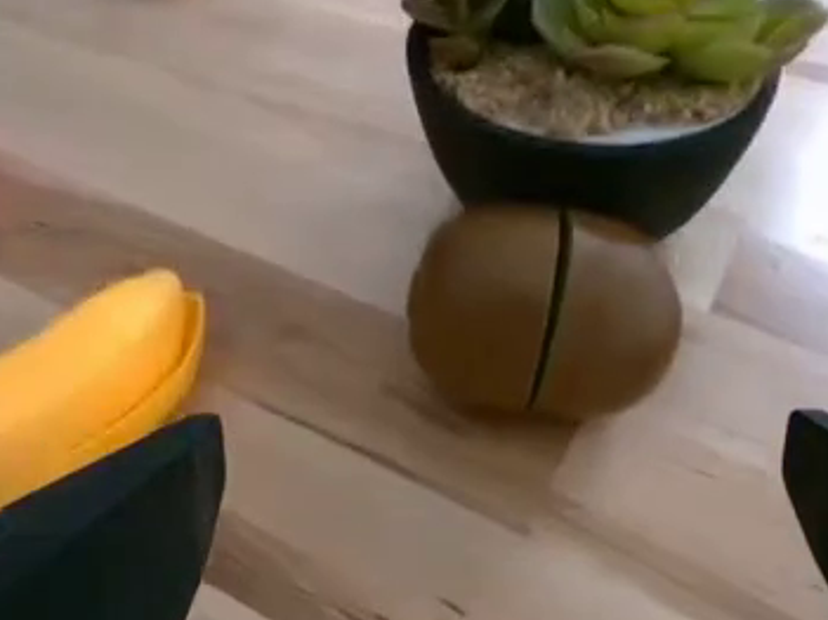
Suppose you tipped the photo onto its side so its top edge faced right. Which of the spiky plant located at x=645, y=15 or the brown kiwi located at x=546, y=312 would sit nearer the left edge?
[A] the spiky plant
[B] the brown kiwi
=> B
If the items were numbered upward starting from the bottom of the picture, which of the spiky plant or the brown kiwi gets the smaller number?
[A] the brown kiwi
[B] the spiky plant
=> A
